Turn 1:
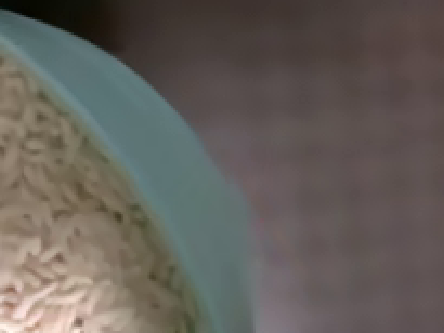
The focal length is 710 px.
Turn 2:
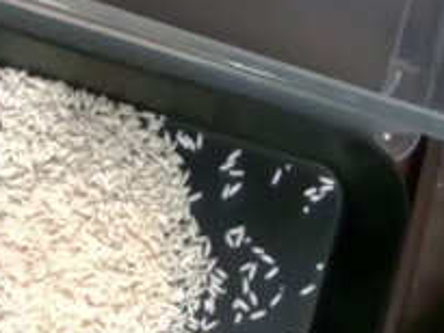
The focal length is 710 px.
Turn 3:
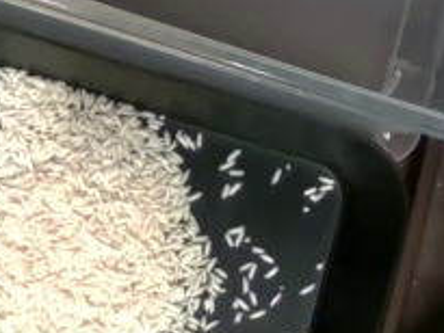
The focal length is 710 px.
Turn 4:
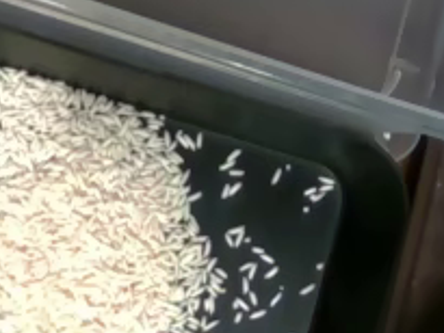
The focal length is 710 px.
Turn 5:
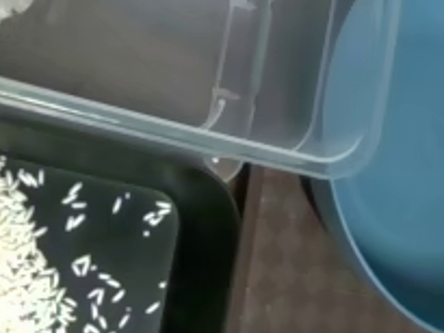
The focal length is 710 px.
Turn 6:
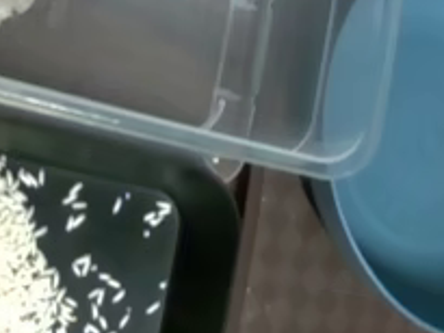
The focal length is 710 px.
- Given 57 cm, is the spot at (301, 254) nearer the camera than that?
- yep
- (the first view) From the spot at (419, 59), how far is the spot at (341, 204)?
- about 6.1 cm
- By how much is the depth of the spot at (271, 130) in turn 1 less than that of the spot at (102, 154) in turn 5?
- 5.1 cm
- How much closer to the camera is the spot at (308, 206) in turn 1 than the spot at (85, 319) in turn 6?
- 4.6 cm
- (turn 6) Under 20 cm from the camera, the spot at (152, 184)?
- nope
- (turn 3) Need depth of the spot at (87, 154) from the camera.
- about 27.3 cm
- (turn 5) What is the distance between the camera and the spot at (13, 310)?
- about 29.0 cm
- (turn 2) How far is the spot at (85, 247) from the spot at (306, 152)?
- about 9.6 cm
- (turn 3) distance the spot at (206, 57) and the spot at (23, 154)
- about 11.5 cm
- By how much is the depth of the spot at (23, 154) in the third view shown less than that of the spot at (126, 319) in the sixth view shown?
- 4.3 cm
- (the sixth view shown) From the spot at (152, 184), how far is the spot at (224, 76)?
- about 6.3 cm
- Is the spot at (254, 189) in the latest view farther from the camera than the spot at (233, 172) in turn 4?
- yep
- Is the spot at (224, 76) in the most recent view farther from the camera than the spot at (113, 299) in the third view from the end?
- yep
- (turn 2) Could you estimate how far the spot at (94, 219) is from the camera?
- about 27.2 cm
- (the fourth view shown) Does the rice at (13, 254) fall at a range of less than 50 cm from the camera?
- yep
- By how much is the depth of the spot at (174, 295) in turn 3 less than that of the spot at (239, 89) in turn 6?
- 5.4 cm
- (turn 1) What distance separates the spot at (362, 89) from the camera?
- about 25.6 cm
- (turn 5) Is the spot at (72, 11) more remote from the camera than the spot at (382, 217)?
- nope
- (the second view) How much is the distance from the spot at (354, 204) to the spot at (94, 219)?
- about 10.6 cm
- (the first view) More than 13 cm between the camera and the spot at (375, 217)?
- yep
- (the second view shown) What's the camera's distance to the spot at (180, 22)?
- about 28.0 cm
